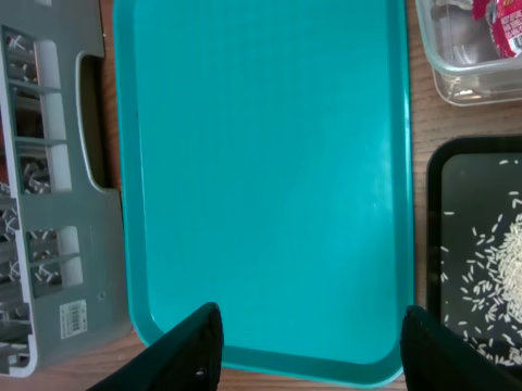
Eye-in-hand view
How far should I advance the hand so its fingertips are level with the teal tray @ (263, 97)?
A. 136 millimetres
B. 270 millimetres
B
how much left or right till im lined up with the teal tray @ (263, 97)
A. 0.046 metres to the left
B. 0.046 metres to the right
A
